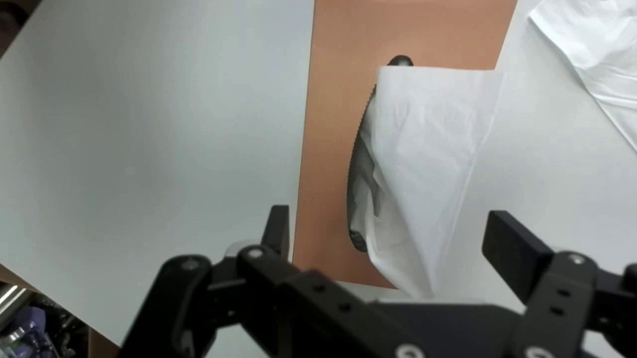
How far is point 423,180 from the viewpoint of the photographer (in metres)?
0.17

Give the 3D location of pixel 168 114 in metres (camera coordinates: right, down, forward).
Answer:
(-0.167, -0.074, 0.406)

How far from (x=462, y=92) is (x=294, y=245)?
0.19 metres

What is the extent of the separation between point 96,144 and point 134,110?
7.3cm

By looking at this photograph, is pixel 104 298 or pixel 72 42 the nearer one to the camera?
pixel 72 42

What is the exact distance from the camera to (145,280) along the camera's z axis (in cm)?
54.0

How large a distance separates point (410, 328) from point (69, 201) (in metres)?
0.52

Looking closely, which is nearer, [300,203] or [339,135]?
[339,135]

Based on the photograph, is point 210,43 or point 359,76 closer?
point 359,76

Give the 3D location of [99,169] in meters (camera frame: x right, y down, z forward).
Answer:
(-0.271, -0.014, 0.450)

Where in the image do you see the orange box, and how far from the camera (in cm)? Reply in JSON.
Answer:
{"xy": [335, 114], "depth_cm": 25.0}

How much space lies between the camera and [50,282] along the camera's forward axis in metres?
0.56

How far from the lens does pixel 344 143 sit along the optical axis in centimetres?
25.9

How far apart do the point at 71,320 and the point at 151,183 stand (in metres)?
1.10

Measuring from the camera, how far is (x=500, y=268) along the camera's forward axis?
0.15m

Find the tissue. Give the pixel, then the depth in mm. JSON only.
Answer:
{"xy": [431, 153], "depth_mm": 166}

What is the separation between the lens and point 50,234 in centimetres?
50.9

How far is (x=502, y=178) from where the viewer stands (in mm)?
403

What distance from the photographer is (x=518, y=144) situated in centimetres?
38.3
